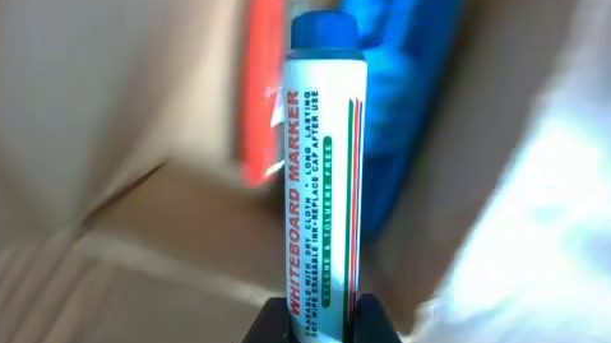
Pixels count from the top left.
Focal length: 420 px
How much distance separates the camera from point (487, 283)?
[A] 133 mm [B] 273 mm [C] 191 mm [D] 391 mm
B
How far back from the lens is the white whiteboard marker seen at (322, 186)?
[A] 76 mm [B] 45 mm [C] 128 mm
A
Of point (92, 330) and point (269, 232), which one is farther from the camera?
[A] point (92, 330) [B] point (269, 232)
A
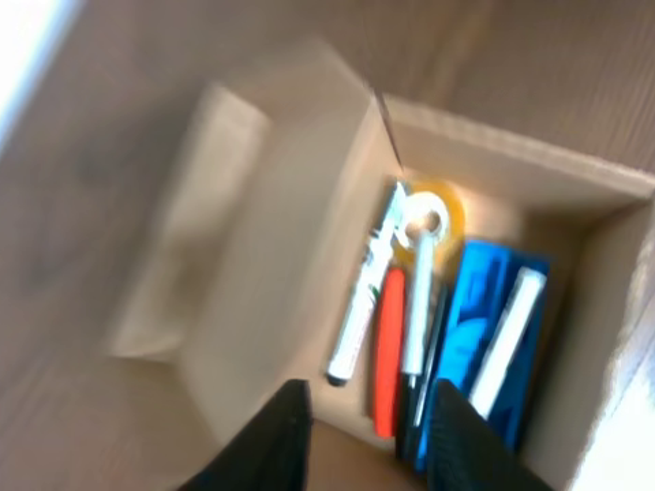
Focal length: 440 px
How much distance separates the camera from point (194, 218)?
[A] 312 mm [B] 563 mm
A
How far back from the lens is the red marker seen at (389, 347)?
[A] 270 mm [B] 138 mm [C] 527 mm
A
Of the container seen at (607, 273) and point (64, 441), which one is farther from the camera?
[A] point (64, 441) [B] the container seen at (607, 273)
A
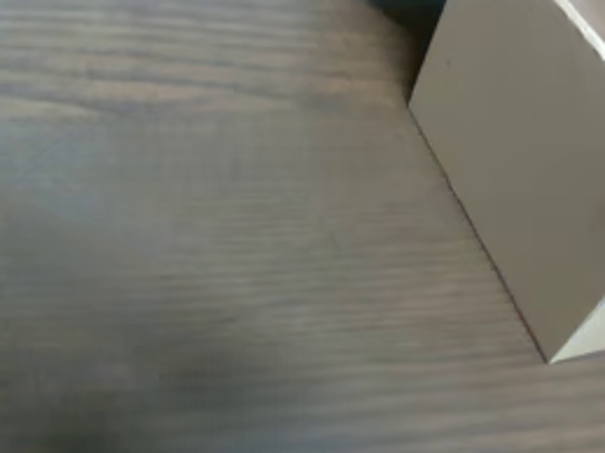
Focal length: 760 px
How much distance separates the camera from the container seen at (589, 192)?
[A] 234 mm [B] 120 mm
A
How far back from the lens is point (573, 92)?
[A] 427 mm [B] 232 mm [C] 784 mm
B
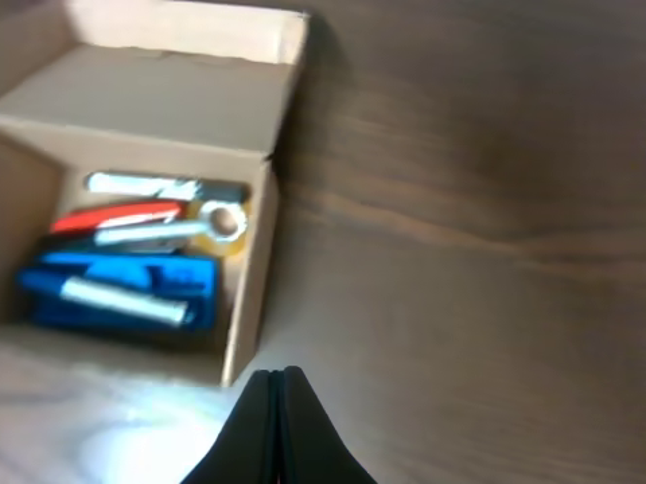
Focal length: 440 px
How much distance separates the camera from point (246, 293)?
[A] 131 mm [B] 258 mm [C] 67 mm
B
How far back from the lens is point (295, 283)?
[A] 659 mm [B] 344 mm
B
